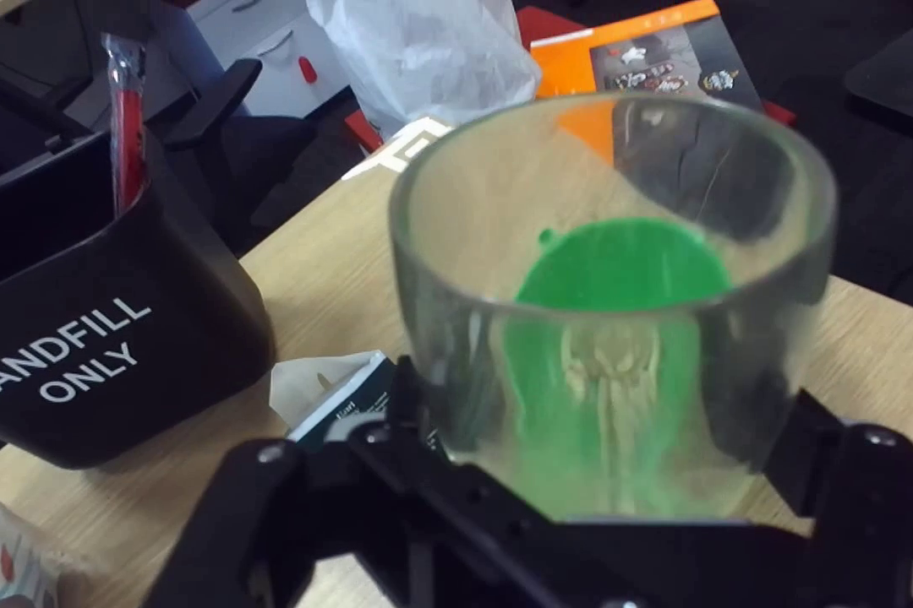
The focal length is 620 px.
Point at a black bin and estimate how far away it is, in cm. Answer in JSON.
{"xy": [101, 332], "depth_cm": 35.4}
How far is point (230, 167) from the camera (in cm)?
122.5
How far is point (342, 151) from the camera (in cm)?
202.4
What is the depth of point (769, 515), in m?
0.288
